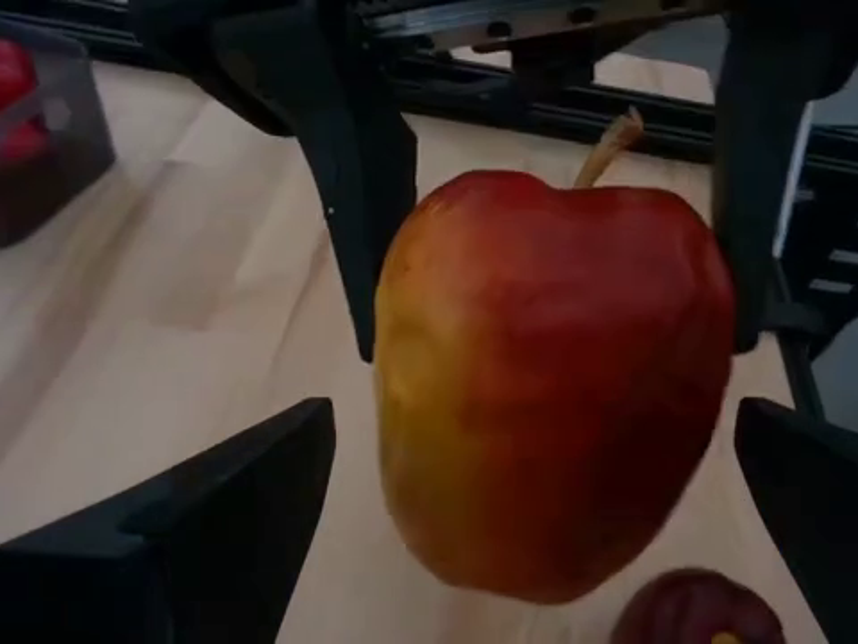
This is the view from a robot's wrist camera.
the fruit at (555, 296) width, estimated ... 65 mm
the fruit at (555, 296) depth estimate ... 94 mm
